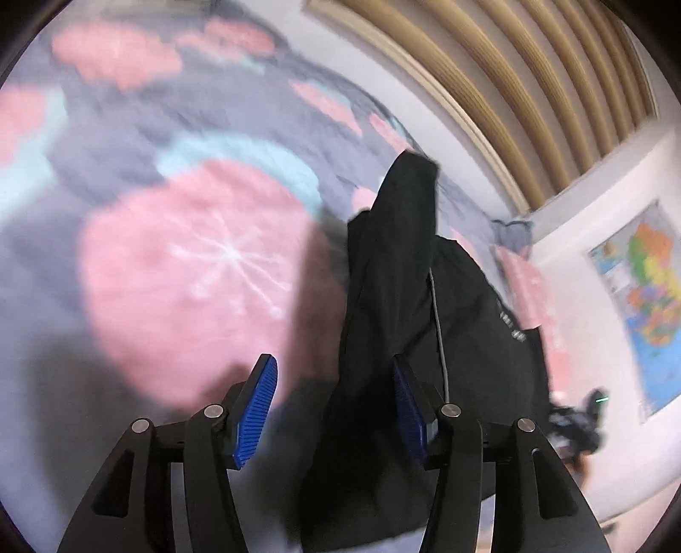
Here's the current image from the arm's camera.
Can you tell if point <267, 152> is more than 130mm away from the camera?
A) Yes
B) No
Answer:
A
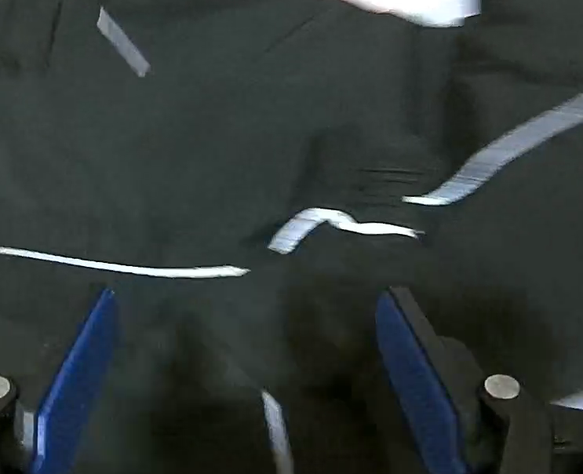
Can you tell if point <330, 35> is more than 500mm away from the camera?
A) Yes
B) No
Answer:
B
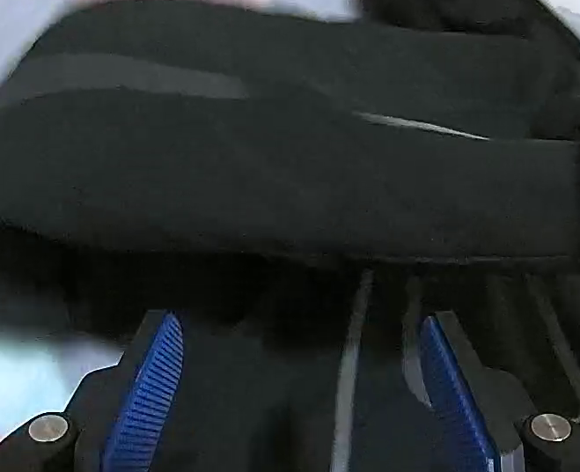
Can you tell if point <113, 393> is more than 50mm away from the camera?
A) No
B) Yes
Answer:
B
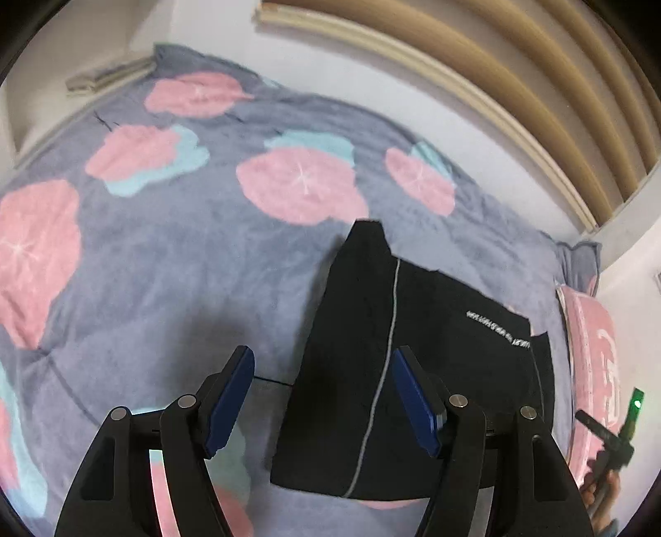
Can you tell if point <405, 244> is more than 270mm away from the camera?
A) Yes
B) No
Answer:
A
